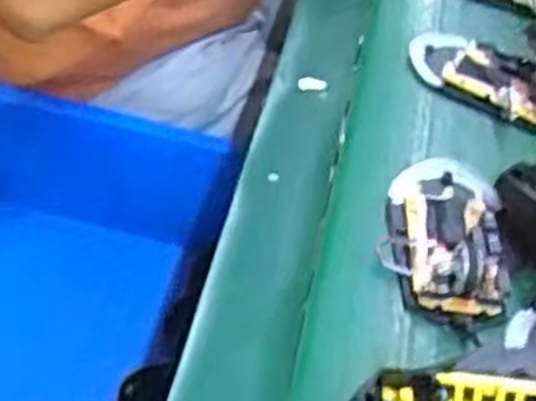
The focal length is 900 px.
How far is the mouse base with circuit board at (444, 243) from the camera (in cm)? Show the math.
Endpoints: (446, 157), (446, 324)
True size ~ 8.8 cm
Size in pixels = 324 - 157 = 167 px
Depth = focal length * true size / size in pixels = 900 * 8.8 / 167 = 47.4 cm
